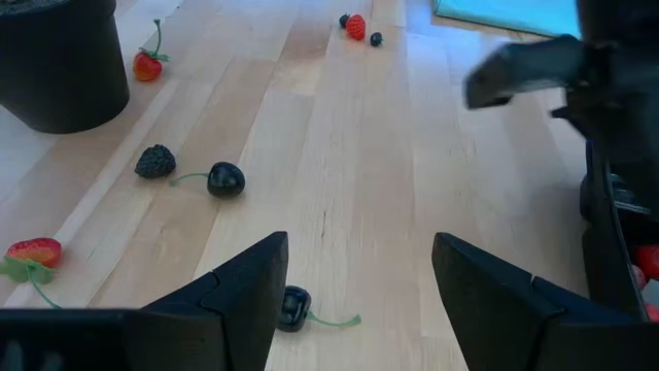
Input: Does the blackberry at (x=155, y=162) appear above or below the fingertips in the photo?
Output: above
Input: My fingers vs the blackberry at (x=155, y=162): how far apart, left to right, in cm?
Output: 13.4 centimeters to the left
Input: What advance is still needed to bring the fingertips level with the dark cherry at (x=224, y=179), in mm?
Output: 117 millimeters
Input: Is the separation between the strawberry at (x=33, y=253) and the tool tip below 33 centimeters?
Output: yep
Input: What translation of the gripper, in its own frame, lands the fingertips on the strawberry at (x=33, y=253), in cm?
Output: 17.6 centimeters to the left / 4.0 centimeters down / 6.3 centimeters forward
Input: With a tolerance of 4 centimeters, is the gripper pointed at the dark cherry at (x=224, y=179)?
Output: nope
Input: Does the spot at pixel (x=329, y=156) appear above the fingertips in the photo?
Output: yep
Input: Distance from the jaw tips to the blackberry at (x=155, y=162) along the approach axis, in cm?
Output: 12.8 centimeters
